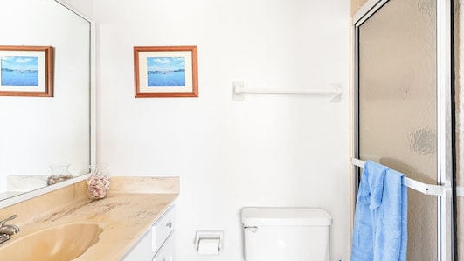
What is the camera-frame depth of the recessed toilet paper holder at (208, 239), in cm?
172.8
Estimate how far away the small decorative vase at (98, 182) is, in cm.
161.3
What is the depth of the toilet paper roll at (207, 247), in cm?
162.6
